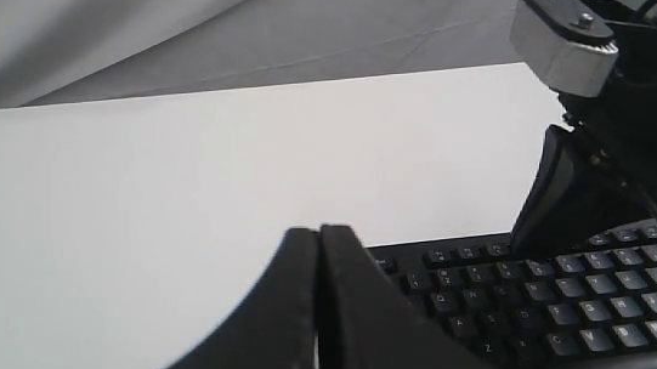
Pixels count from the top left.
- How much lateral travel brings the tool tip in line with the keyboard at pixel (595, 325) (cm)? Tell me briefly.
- Roughly 15.5 centimeters to the right for the keyboard.
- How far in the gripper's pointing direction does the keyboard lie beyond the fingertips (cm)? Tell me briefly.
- 17.6 centimeters along the approach axis.
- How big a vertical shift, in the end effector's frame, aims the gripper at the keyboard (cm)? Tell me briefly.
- 14.6 centimeters down relative to the gripper axis.
